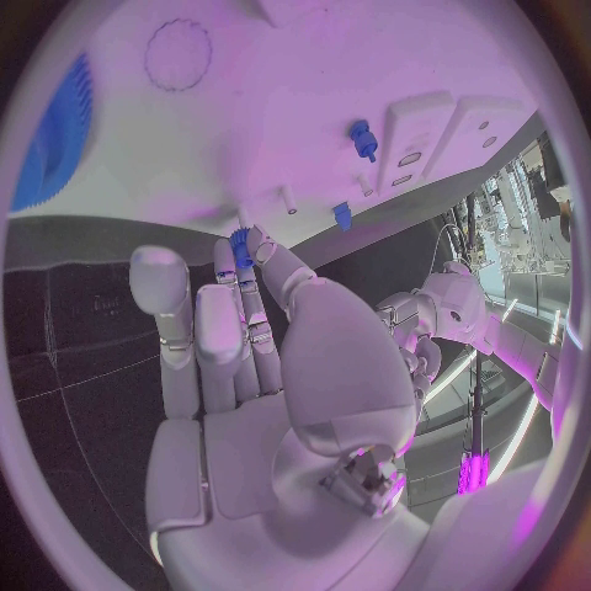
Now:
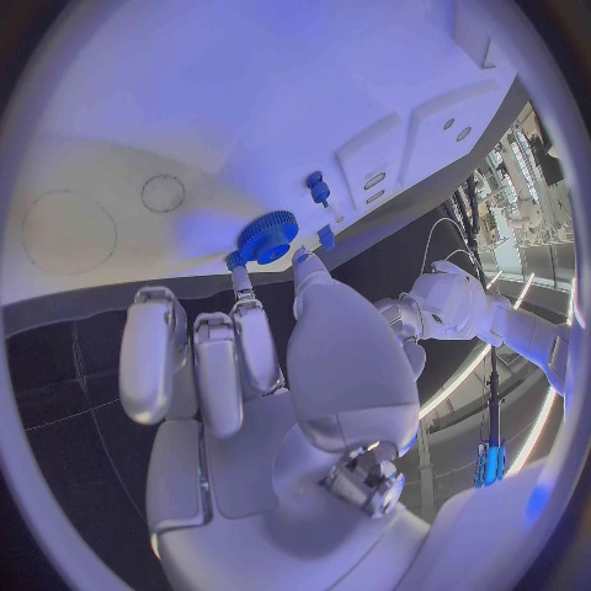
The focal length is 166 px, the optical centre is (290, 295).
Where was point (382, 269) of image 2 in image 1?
[377, 270]
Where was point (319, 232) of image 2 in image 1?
[335, 208]
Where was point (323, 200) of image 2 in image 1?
[369, 153]
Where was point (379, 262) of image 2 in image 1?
[375, 263]
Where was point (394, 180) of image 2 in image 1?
[422, 168]
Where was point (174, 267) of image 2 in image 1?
[161, 206]
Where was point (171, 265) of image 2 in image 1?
[159, 201]
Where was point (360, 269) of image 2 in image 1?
[355, 267]
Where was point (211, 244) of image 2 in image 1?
[217, 179]
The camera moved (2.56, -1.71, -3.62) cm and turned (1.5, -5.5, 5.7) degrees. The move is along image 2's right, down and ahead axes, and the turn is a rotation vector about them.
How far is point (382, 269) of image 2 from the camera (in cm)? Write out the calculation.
Match in image 1: (377, 270)
Lens distortion: too large to triangulate
Depth by eye ≈ 61.7 cm
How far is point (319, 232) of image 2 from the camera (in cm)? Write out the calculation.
Match in image 1: (335, 208)
Lens distortion: too large to triangulate
Depth by eye ≈ 22.4 cm
